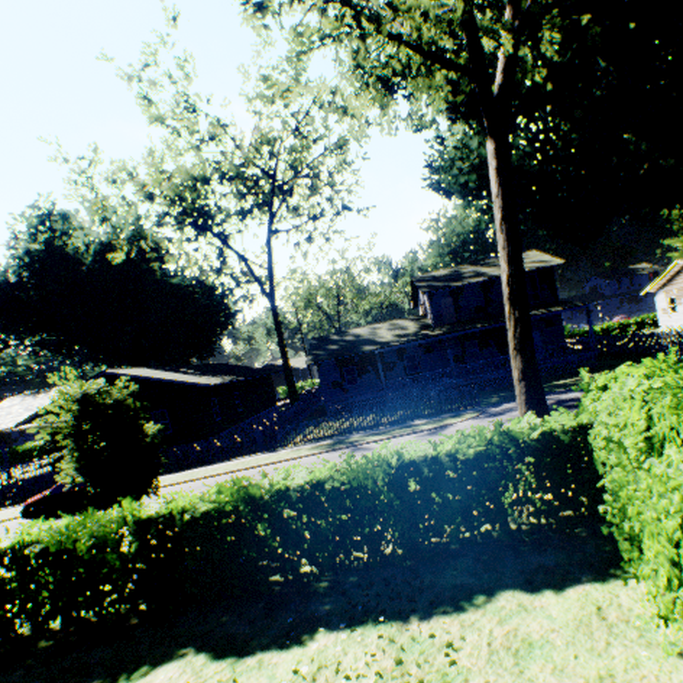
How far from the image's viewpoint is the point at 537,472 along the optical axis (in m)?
8.07

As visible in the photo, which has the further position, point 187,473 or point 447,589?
point 187,473

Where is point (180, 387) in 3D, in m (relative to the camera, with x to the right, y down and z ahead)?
(-10.19, 3.10, 30.80)

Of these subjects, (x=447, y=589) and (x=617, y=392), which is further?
(x=447, y=589)

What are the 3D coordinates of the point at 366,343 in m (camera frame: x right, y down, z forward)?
(2.19, 0.34, 37.87)

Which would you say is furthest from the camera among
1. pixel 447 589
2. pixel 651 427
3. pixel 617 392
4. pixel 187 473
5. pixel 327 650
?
pixel 187 473

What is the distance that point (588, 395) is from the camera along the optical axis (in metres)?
7.83

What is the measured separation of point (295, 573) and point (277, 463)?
46.8ft

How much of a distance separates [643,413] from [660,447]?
0.95 m

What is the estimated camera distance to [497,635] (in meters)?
5.83

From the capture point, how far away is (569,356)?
31.0m

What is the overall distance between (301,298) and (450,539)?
6363 cm

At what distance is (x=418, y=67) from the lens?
12.5 m

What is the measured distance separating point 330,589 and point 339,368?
1155 inches

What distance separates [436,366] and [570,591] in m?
30.8

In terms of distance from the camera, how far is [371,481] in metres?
8.36

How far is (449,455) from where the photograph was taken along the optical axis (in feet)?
27.9

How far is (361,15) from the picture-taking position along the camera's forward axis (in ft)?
29.8

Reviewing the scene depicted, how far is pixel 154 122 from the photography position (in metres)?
36.4

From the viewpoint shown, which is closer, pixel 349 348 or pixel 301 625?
pixel 301 625

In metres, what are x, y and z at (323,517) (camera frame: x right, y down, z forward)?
(-0.32, 3.26, 8.33)

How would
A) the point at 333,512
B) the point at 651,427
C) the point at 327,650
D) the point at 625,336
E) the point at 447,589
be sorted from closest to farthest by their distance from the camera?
the point at 651,427, the point at 327,650, the point at 447,589, the point at 333,512, the point at 625,336

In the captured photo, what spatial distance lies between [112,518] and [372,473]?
5121mm
